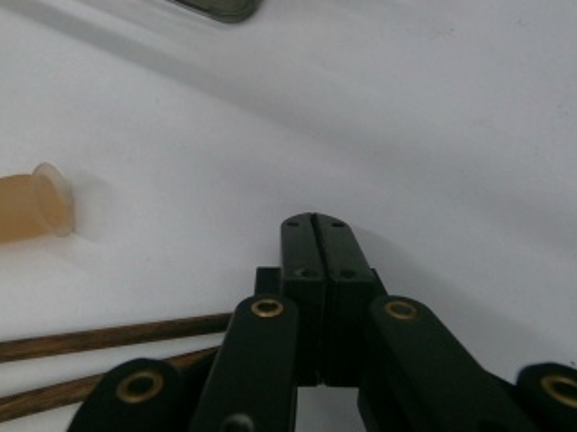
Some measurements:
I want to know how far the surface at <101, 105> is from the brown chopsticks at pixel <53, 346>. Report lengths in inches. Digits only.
3.0
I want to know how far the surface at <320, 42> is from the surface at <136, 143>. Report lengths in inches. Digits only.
2.9
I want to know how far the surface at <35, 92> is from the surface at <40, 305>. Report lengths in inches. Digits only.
2.8
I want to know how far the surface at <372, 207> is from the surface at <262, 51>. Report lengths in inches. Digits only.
2.7
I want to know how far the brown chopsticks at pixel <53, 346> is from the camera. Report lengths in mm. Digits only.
104
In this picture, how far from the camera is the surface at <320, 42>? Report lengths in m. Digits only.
0.142
